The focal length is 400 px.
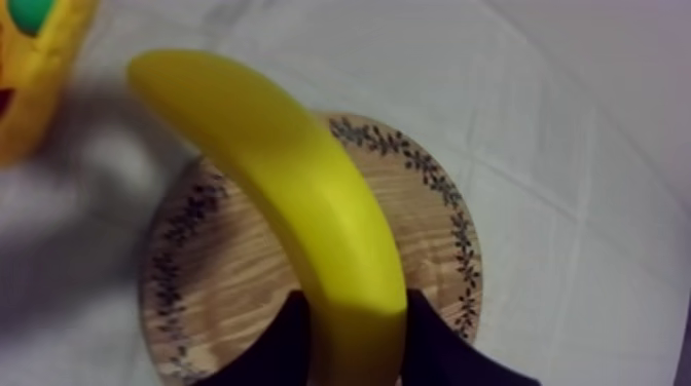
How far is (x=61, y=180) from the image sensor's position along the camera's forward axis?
0.855ft

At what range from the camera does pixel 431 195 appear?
392 millimetres

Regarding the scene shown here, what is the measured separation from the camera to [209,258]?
1.009 ft

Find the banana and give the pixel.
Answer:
(297, 195)

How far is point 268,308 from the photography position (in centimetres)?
32.5

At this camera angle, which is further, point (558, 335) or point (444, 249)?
point (558, 335)

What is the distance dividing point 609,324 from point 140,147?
71.6cm

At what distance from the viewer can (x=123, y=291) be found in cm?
27.6

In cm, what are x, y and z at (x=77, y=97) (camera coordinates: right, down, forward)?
(-22.4, -8.4, 27.1)

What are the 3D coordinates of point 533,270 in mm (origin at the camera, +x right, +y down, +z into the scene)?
(239, 94, 461)

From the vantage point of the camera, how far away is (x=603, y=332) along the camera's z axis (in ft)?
1.751

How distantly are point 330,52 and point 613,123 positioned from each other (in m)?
0.537

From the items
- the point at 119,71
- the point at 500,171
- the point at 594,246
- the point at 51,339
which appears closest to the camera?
the point at 51,339

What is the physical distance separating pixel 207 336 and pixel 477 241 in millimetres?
286

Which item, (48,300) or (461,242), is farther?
(461,242)

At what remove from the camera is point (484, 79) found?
0.467 m

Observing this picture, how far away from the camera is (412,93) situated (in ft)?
1.374
